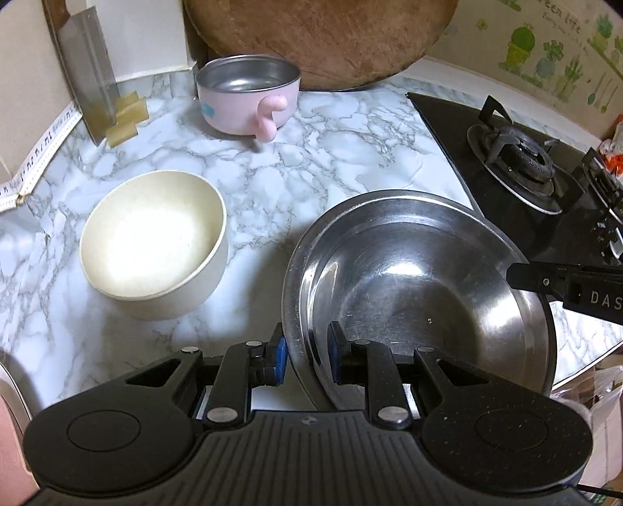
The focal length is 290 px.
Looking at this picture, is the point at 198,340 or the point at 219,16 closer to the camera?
the point at 198,340

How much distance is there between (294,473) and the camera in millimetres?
43

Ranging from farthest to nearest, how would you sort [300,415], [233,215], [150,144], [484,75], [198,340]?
[484,75] > [150,144] > [233,215] > [198,340] > [300,415]

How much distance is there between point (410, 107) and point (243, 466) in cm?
50.5

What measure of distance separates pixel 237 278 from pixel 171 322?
2.46 inches

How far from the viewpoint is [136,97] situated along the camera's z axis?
31.3 centimetres

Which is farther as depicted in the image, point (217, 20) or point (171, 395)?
point (217, 20)

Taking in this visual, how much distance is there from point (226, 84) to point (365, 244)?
284 mm

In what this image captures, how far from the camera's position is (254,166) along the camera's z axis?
29.2 cm

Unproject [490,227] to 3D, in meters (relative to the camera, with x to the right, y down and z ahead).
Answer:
(0.136, -0.024, 0.186)

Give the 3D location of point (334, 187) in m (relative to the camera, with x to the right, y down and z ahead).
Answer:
(0.026, -0.073, 0.287)

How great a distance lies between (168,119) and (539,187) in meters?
0.543

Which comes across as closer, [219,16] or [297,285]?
[297,285]

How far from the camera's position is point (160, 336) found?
0.622 ft

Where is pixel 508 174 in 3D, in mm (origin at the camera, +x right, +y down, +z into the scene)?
(280, -119, 326)

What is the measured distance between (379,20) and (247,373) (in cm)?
44.1

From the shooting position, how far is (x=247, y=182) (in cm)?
27.9

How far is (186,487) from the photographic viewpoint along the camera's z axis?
0.036m

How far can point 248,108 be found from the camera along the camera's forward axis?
0.263m

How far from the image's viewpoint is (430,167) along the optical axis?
0.328m

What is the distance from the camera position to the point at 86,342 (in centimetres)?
17.6

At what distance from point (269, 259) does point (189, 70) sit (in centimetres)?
31.4

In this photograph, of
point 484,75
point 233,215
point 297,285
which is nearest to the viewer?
point 297,285
